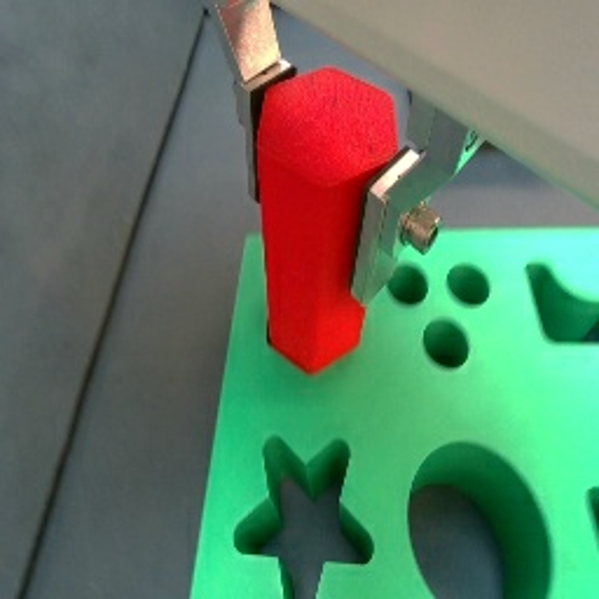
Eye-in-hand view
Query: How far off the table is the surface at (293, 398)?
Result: It's 4.8 cm up.
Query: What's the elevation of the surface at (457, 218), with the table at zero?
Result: Its height is 0.0 cm.
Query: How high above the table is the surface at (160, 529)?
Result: Its height is 0.0 cm.
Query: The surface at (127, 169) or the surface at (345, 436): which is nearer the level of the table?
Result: The surface at (127, 169) is lower.
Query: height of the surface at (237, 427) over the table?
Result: It's 4.8 cm up.
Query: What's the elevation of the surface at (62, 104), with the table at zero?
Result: Its height is 6.4 cm.
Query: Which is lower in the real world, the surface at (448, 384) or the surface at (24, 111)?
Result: It's the surface at (448, 384).
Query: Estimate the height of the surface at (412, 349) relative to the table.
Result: Its height is 4.8 cm.
